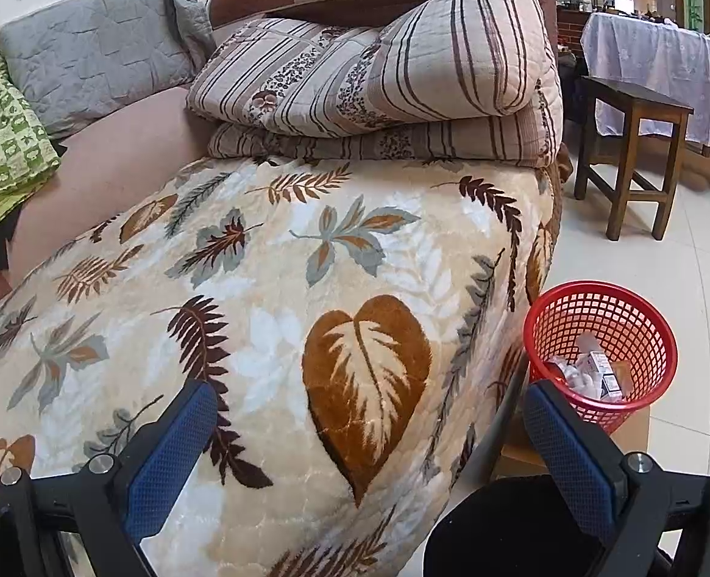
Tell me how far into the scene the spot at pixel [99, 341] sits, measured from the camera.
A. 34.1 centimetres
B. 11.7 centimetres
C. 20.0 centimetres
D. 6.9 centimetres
A
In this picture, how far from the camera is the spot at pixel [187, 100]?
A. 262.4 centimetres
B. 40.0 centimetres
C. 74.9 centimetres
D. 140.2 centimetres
C
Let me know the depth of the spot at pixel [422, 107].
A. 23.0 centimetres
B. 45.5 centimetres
B
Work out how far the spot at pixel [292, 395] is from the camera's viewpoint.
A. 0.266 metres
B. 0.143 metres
A
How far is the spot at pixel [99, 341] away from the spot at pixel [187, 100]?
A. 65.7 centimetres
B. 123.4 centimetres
A
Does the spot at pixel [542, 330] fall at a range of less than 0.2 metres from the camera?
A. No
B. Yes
A
